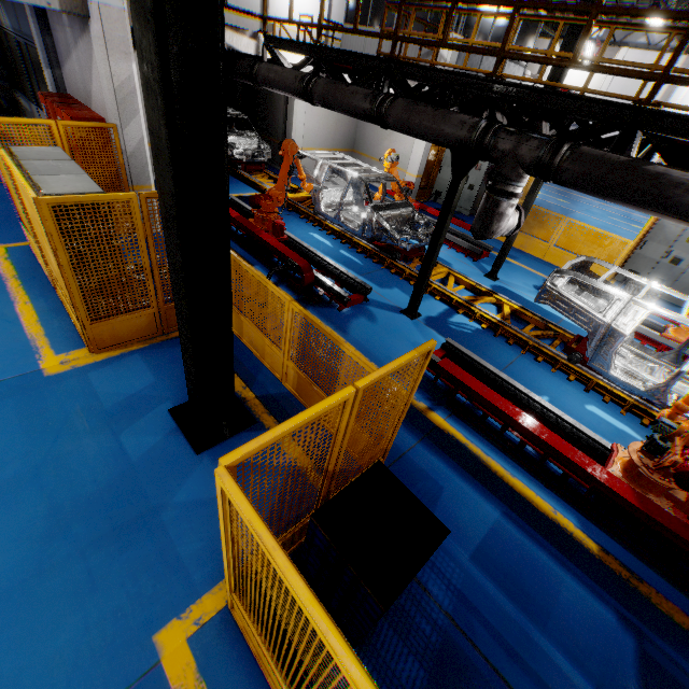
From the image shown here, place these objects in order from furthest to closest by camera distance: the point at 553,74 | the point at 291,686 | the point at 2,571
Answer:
the point at 553,74 → the point at 2,571 → the point at 291,686

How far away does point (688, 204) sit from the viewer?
3641 millimetres

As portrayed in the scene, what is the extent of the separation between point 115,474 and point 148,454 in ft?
1.16

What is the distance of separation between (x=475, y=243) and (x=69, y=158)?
1033 cm

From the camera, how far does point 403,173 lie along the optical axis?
14719 mm

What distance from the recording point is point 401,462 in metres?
4.61

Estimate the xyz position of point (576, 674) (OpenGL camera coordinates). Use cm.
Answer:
(214, -304, -318)

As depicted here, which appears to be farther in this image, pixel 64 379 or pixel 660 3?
pixel 660 3

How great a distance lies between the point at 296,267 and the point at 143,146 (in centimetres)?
422

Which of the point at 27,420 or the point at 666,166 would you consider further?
the point at 27,420

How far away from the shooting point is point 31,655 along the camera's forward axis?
2666 millimetres

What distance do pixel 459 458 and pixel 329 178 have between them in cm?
975

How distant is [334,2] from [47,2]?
66.9 feet

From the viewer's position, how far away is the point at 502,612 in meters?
3.46

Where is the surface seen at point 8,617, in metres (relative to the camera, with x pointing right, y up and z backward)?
(-2.74, -2.22, -2.80)

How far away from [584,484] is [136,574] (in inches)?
215

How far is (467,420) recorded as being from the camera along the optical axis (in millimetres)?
5391

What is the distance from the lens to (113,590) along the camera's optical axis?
10.0 ft

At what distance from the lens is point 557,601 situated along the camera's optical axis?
363 cm

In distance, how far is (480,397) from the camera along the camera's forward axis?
5043 millimetres

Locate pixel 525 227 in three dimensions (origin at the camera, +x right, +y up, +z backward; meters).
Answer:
(6.41, 4.12, -12.16)

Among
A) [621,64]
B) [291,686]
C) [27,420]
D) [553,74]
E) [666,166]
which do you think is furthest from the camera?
[553,74]

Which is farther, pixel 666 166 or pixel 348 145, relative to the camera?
pixel 348 145
